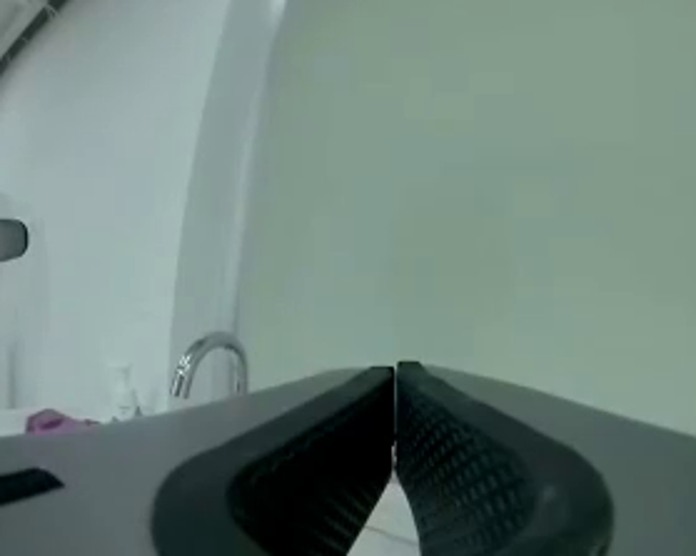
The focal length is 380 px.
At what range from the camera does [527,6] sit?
1.860 ft

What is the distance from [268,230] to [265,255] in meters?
0.06

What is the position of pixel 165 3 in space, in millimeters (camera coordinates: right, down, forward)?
(-609, -817, 935)

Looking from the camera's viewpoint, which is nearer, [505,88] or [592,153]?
[592,153]

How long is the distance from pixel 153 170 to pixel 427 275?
67.1cm

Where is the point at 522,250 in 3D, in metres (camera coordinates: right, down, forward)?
(0.288, -0.036, 0.587)

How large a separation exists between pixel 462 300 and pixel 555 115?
1.200ft

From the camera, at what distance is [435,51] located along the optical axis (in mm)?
667

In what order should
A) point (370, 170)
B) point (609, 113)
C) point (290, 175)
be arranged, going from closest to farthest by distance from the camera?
point (609, 113) < point (370, 170) < point (290, 175)

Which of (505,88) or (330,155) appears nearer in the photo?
(505,88)

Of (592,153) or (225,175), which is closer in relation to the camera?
(592,153)

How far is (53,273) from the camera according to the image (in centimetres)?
110.0

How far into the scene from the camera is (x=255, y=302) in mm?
864

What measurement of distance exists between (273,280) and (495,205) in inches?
19.44

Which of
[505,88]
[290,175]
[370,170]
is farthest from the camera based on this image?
[290,175]

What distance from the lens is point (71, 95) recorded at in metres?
1.23

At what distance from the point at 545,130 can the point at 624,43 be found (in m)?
0.24

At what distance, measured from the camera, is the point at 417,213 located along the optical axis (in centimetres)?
68.1

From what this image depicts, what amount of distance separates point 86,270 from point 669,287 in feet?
4.28

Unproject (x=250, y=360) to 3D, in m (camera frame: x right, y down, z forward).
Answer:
(-0.215, 0.186, 0.860)

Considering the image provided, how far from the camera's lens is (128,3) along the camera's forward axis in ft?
3.59

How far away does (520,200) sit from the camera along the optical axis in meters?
0.59

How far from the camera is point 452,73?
2.125 ft
